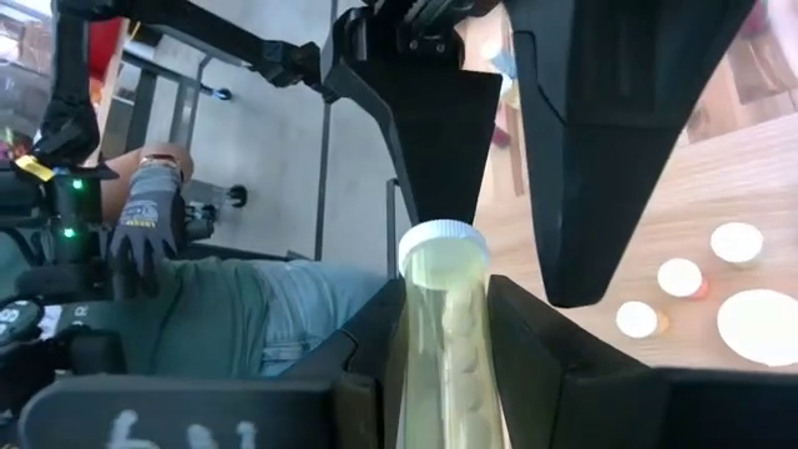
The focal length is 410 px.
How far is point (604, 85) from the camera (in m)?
0.070
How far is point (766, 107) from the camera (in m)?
0.360
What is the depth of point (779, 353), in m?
0.245
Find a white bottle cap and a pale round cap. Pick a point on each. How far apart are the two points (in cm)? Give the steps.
White bottle cap: at (439, 230), depth ≈ 10.8 cm
Pale round cap: at (738, 238), depth ≈ 27.2 cm
Difference across the image ≈ 21.9 cm
Depth difference = 27.2 - 10.8 = 16.4 cm
Total distance = √(difference across the image² + depth difference²) = √(21.9² + 16.4²) = 27.4 cm
